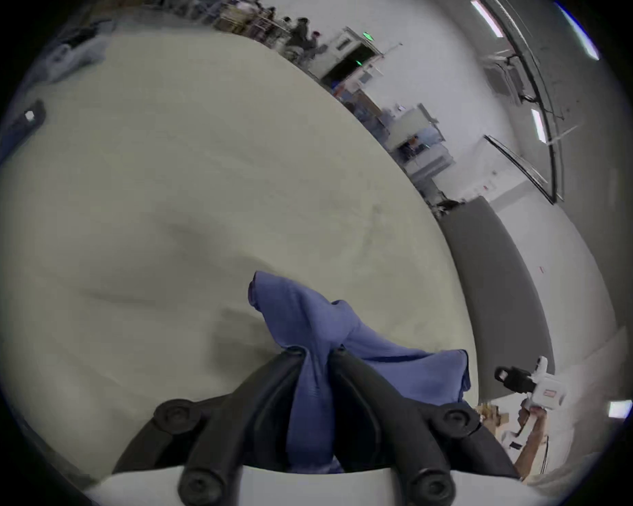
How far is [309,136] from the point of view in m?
0.36

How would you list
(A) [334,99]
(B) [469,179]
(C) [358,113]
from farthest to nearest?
(B) [469,179] → (C) [358,113] → (A) [334,99]

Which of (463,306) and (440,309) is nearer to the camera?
(440,309)

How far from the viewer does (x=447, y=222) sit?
141.2 centimetres

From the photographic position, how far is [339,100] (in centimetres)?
497.2

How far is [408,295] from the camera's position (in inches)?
14.17

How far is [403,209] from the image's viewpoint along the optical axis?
0.63 meters

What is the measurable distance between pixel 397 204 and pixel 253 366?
2.015ft

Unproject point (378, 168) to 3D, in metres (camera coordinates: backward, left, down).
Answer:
(-0.650, -0.226, -0.312)

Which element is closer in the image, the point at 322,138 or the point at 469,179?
the point at 322,138

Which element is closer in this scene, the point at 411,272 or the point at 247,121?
the point at 247,121

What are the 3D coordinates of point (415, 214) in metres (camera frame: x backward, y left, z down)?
(-0.777, -0.439, -0.171)

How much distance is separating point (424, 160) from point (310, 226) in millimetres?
7538

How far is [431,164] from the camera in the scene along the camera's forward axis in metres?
5.51

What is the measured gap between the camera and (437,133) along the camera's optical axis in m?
5.48

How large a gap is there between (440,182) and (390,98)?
4.08m

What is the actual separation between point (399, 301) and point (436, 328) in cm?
21.2

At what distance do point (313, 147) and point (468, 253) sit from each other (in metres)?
1.39

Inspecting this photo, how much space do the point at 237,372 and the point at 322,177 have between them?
11.84 inches

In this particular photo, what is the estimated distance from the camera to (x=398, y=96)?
4.75 m

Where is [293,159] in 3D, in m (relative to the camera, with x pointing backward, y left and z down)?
(-0.281, 0.037, -0.147)

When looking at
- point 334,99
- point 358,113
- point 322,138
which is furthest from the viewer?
point 358,113

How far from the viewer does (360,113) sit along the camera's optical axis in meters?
5.03
